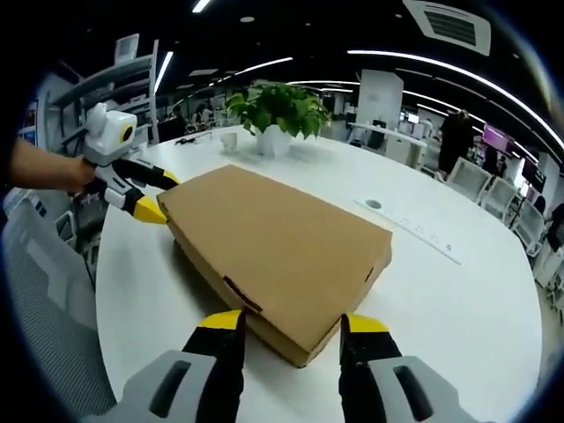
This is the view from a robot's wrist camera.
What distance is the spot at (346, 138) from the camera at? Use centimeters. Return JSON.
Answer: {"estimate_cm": 415.6}
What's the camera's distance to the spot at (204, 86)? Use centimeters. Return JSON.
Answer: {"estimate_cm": 443.5}
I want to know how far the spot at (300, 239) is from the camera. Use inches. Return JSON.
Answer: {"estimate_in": 6.2}
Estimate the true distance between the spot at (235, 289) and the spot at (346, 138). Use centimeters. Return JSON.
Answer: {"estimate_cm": 483.0}
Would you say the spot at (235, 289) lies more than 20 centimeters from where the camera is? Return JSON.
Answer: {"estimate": false}
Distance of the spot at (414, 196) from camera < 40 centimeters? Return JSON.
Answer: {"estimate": false}
